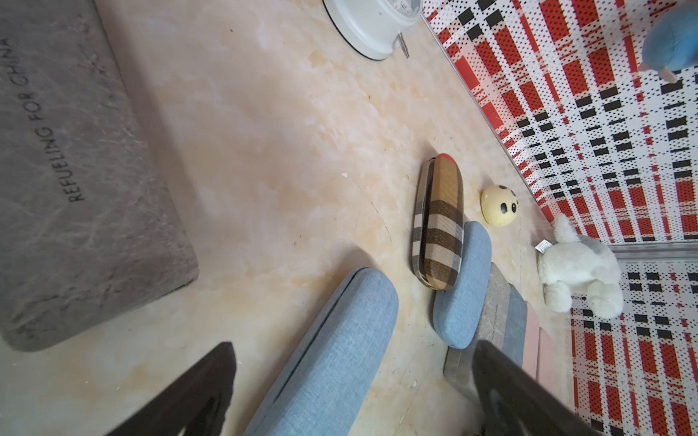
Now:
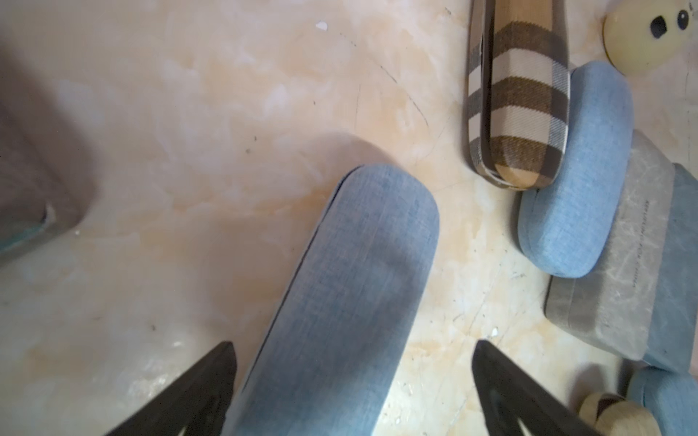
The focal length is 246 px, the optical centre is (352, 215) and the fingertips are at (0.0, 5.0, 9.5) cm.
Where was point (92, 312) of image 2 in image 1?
[181, 342]
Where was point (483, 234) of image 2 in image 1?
[414, 314]
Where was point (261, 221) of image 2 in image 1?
[293, 289]
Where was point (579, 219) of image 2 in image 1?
[464, 312]
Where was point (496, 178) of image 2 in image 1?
[424, 280]
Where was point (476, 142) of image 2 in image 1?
[416, 258]
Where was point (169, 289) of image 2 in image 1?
[232, 330]
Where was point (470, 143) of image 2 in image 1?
[412, 256]
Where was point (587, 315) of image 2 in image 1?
[466, 374]
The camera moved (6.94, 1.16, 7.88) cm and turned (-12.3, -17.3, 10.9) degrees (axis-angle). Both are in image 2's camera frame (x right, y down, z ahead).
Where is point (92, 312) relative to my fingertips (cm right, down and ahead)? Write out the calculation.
In image 1: (181, 342)
Lens distortion: small
Without the rotation = (181, 342) rotated by (12.3, 17.3, -10.9) degrees = (299, 287)
Shift in x = 299 - 92 = 207 px
Pixels from centre = 299 - 352 = -53 px
Depth = (focal length * move right - pixels from centre * move ahead) / shift = (246 * 6.94 - (-53) * 7.88) / 207 = (1707.24 - (-417.64)) / 207 = 2124.88 / 207 = 10.3 cm
Right of the camera ~ -11.0 cm
Down from the camera ~ 3.8 cm
Offset = (right, down, depth) - fingertips = (-11.0, 3.8, 10.3) - (0.0, 5.0, 9.5) = (-11.0, -1.2, 0.8) cm
Between the fingers? no
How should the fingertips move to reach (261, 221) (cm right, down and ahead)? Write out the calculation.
In image 1: (293, 289)
Lens distortion: small
Without the rotation = (293, 289) rotated by (12.3, 17.3, -10.9) degrees = (378, 235)
Shift in x = 378 - 261 = 117 px
Pixels from centre = 378 - 352 = 26 px
Depth = (focal length * move right - pixels from centre * move ahead) / shift = (246 * 6.94 - 26 * 7.88) / 117 = (1707.24 - 204.88) / 117 = 1502.36 / 117 = 12.8 cm
Right of the camera = (x - centre x) * depth / focal length = (261 - 352) * 12.8 / 246 = -4.7 cm
Down from the camera = (y - centre y) * depth / focal length = (221 - 215) * 12.8 / 246 = 0.3 cm
Offset = (right, down, depth) - fingertips = (-4.7, 0.3, 12.8) - (0.0, 5.0, 9.5) = (-4.7, -4.7, 3.3) cm
Between the fingers? no
